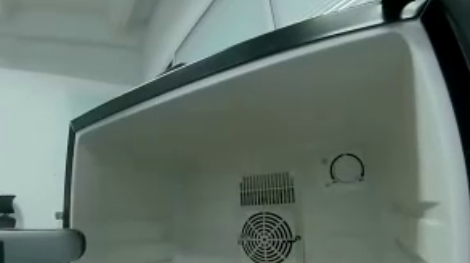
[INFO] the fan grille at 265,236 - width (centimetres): 8.4
